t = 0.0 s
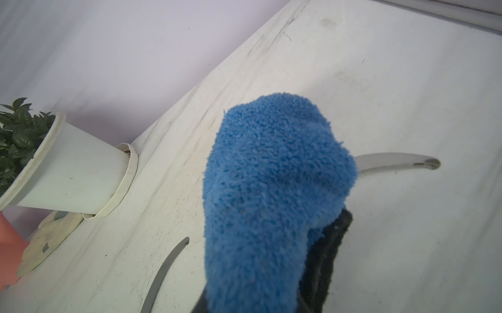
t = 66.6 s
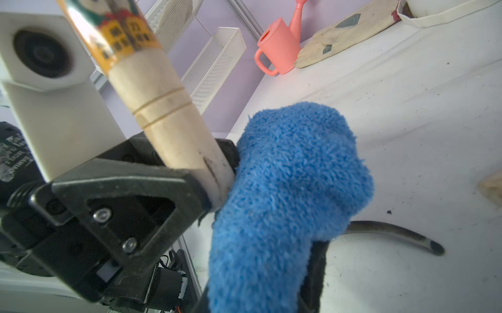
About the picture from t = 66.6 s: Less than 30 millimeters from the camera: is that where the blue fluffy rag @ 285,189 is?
no

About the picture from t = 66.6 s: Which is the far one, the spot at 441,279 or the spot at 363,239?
the spot at 363,239

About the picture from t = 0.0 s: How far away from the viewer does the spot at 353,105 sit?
201 millimeters

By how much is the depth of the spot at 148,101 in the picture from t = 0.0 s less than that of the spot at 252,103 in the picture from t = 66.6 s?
227 millimeters

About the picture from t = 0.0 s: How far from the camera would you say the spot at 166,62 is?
383 millimeters

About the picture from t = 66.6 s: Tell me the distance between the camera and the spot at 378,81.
292 millimeters

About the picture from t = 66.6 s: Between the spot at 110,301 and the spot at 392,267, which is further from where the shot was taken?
the spot at 110,301

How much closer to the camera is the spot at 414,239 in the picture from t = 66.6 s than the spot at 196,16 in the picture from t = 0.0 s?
182 millimeters

